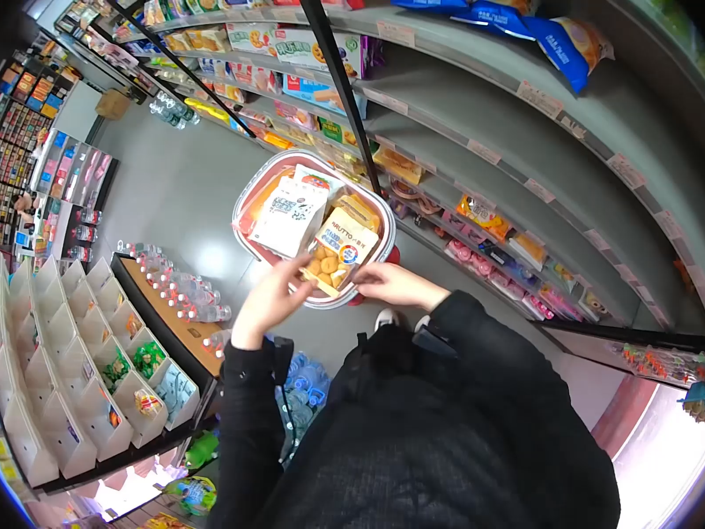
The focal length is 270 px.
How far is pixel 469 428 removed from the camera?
221 millimetres

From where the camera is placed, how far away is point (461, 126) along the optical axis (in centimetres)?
38.7

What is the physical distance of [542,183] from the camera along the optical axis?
1.152 ft

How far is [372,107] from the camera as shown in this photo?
58.8 centimetres

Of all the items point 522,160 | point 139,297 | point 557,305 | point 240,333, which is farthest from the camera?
point 139,297

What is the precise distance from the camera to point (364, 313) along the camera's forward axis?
1.394 m

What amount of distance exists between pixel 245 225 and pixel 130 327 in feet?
3.937

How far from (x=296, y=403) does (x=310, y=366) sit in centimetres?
25.0

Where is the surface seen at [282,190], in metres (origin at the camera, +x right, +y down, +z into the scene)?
(-0.165, -0.174, 0.603)

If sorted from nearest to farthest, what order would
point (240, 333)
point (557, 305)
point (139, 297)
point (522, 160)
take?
point (240, 333) → point (522, 160) → point (557, 305) → point (139, 297)

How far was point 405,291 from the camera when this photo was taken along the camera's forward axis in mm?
357

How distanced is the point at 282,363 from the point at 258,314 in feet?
0.294

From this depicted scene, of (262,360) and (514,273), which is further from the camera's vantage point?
(514,273)

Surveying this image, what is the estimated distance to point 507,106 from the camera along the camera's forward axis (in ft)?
1.089

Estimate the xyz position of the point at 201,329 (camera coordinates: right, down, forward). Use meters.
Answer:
(-0.849, 0.371, 1.329)

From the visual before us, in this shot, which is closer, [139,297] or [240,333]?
[240,333]

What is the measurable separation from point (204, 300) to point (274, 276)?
1.340 meters

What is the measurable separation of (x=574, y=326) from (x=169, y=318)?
6.204 ft

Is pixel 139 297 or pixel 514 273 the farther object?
pixel 139 297

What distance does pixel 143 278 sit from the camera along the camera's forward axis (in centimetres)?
130.2

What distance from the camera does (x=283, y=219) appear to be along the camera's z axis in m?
0.573

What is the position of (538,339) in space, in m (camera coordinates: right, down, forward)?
(1.037, 0.423, 1.205)

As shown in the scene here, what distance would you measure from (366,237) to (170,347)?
1.094 m
